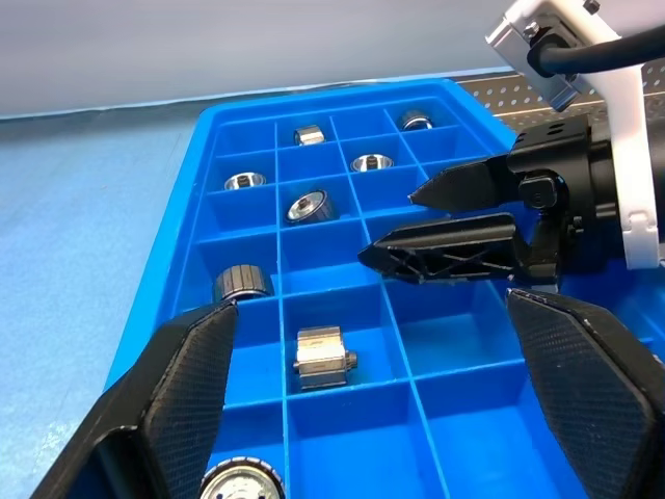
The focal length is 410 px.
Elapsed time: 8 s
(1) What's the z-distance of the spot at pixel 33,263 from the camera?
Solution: 299 millimetres
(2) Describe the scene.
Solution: A blue tray divided into compartments sits on a light blue surface, with small metallic cylindrical parts in some of the compartments. A black robotic gripper with a white bracket and a cable reaches in from the right. Two dark gripper fingers frame the bottom corners of the view.
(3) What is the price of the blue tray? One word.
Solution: Unknown
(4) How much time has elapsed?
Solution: 8 seconds
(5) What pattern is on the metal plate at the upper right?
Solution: Rows of small holes
